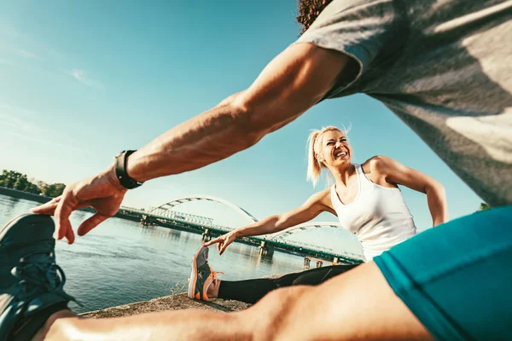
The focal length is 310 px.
how far away is pixel column 340, row 39 from the camera in this shot
A: 9.9 cm
B: 21.2 cm
C: 4.6 cm
D: 45.2 cm
-> D
From where this photo was taken, how far away is the blue sneaker near column 200, row 275?
A: 76.1 cm
B: 39.3 cm
C: 20.2 cm
D: 147.5 cm
-> D
Tell me the distance from the viewpoint to the black wristwatch.
A: 95.8 cm
B: 59.4 cm
C: 22.9 cm
D: 36.9 cm
-> B
what is distance of the blonde woman to the camera
A: 68.2 cm
B: 114.0 cm
C: 24.4 cm
D: 40.8 cm
-> B
Which is at less depth: pixel column 242, row 131 or pixel column 430, row 260?
A: pixel column 242, row 131
B: pixel column 430, row 260
-> B
